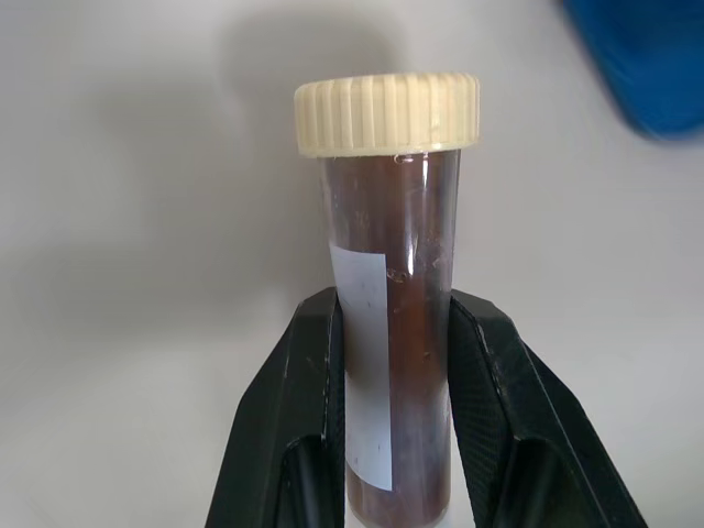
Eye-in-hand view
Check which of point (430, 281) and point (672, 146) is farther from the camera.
point (672, 146)
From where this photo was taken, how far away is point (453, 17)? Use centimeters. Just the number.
10.0
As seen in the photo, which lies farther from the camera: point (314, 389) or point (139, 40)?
point (139, 40)
